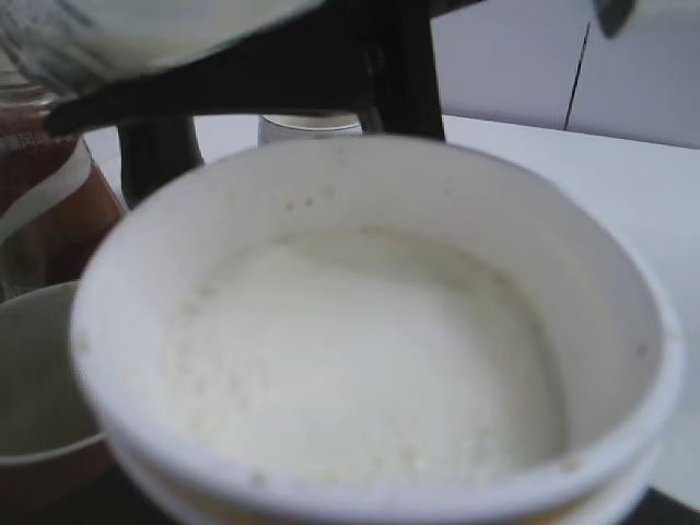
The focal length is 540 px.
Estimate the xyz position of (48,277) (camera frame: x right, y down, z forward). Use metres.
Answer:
(-0.127, 0.014, 0.229)

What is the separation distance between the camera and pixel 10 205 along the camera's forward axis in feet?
0.709

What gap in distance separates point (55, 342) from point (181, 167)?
207 mm

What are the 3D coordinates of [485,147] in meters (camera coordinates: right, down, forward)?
(0.135, -0.097, 0.540)

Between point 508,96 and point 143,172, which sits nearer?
point 143,172

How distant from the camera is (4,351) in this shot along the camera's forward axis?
0.182 m

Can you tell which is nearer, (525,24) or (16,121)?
(16,121)

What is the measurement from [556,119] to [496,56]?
95mm

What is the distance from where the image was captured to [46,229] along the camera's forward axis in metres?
0.221

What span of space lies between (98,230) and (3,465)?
12.1 cm

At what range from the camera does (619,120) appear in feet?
1.865

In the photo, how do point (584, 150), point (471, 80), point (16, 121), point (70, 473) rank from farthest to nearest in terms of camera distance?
point (471, 80) > point (584, 150) > point (16, 121) > point (70, 473)

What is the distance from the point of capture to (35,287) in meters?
0.230

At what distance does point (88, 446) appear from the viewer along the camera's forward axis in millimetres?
136

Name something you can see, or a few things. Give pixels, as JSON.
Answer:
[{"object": "milk", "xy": [361, 354]}]

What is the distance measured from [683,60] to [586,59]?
8.6 centimetres

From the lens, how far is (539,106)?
0.589 m

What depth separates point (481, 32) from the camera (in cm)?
58.3
